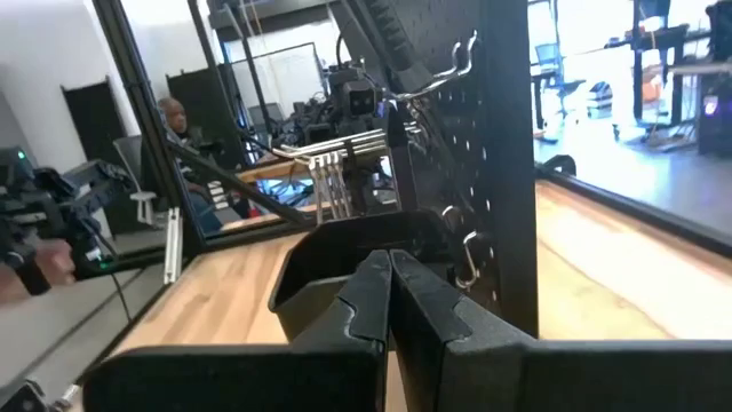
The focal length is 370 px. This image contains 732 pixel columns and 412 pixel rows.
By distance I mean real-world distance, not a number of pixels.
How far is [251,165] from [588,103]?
370.2 centimetres

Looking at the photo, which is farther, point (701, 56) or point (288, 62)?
point (288, 62)

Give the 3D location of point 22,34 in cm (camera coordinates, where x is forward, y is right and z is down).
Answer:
(364.2, -336.5, -164.9)

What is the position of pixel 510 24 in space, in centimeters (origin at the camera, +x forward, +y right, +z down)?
(14.5, 5.7, -7.0)

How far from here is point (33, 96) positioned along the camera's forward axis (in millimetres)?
3776

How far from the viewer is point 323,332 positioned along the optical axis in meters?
0.062

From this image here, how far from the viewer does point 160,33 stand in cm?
370.5

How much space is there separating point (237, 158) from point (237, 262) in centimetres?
166.2

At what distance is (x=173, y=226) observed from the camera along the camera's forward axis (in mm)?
706

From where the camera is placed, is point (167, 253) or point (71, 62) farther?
point (71, 62)

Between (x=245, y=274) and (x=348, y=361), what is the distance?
63.2cm

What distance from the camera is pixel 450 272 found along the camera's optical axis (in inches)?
8.51

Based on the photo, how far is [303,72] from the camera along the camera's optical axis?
4451 mm

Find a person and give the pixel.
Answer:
(175, 115)

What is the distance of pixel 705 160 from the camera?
9.125 feet

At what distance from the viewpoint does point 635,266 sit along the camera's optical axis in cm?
41.3

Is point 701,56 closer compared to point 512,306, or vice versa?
point 512,306

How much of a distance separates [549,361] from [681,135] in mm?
4123
